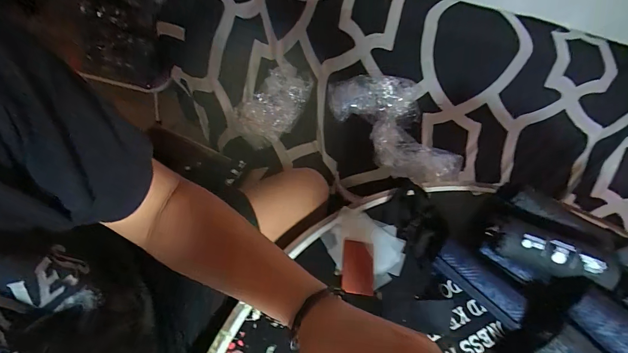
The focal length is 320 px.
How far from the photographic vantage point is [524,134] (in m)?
1.09

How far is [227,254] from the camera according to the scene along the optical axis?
1.055 ft

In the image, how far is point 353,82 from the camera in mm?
1017

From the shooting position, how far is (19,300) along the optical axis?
23.1 cm

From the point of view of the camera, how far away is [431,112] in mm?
1092

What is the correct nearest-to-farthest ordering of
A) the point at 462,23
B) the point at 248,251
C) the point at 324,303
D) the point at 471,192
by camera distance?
the point at 324,303 → the point at 248,251 → the point at 471,192 → the point at 462,23

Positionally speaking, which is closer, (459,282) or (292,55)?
(459,282)

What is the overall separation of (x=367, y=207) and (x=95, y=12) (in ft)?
3.90

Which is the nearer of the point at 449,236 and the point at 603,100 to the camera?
the point at 449,236

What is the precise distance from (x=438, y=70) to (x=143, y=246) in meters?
0.98

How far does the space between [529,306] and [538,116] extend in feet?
2.80

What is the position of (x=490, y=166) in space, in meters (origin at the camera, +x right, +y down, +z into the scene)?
(0.610, -0.033, 1.102)

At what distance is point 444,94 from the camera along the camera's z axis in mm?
1054

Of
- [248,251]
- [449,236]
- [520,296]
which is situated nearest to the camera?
[248,251]

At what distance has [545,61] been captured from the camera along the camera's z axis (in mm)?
1084

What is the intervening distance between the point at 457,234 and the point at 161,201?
46.2cm

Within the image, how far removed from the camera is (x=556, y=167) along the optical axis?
3.468 feet

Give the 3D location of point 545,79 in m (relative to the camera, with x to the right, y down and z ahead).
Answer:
(0.775, -0.325, 1.064)

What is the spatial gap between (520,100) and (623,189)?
0.42 meters

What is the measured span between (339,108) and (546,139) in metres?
0.71

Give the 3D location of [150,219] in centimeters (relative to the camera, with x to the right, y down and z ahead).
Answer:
(-17.4, 4.5, 33.9)

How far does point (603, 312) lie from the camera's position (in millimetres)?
402

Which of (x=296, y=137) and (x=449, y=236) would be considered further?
(x=296, y=137)
